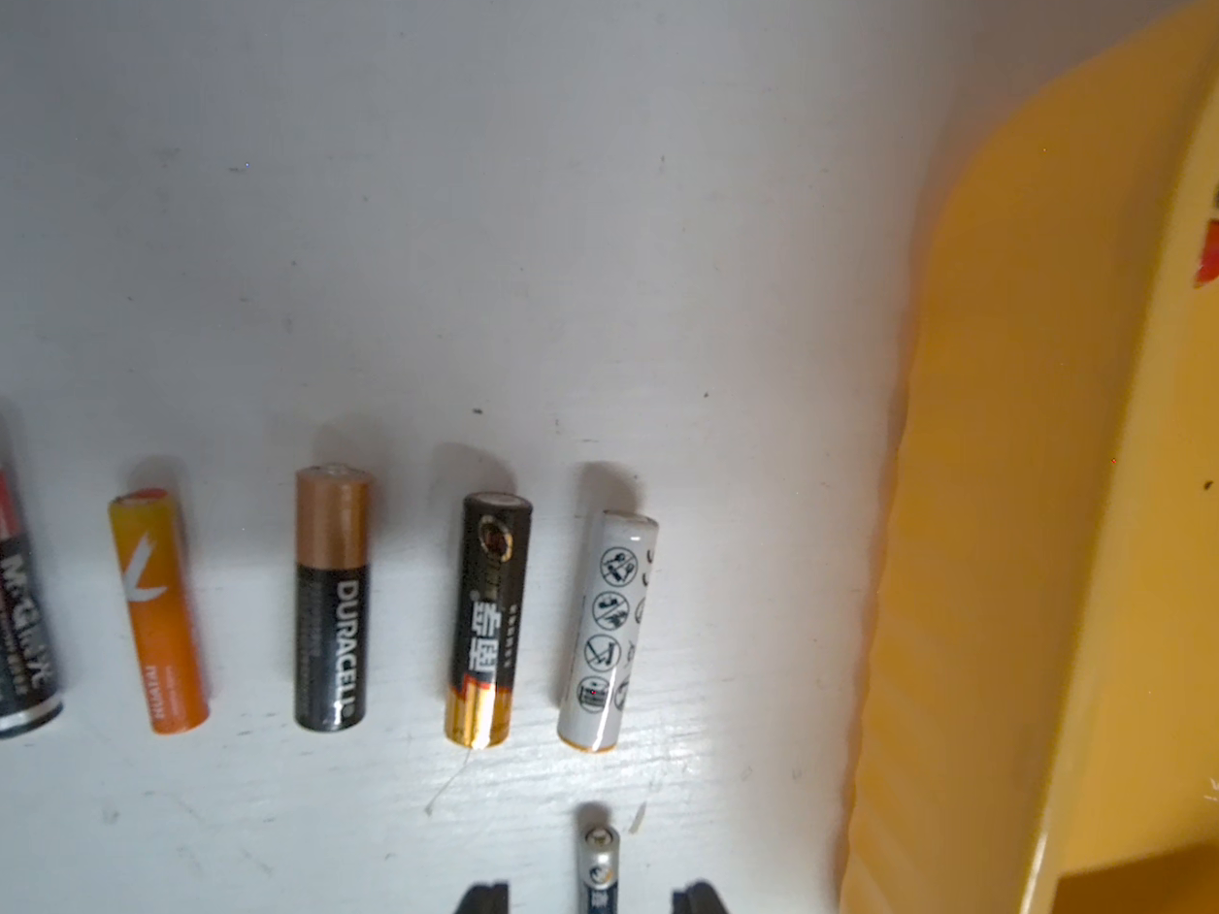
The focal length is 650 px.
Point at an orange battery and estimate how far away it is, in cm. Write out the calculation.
Pixel: (141, 513)
Opposite edges: (138, 490), (185, 729)
Span in pixels = √((185 − 138)² + (729 − 490)²) = 244 px
Physical span ≈ 4.4 cm
Distance from the camera = focal length × physical span ÷ span in pixels = 650 × 4.4 ÷ 244 = 11.7 cm
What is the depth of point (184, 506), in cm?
12.6
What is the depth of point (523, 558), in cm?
13.0
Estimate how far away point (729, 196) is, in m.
0.13
